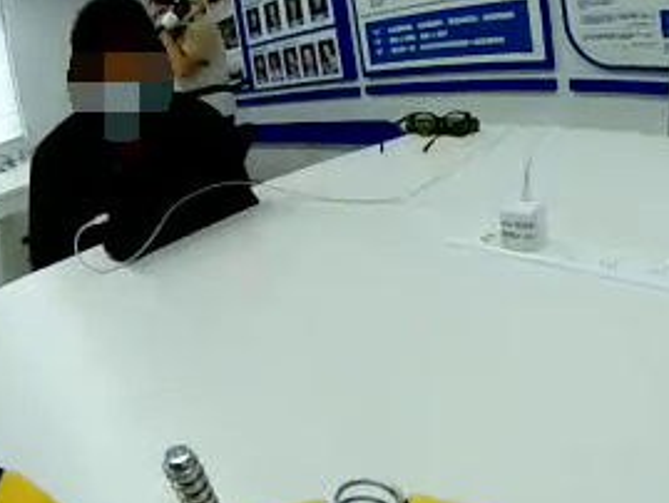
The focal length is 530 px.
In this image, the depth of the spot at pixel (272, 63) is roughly 3.528 m.
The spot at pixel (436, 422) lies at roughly 0.264 m from the camera.
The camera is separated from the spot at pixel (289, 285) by 0.468 m.
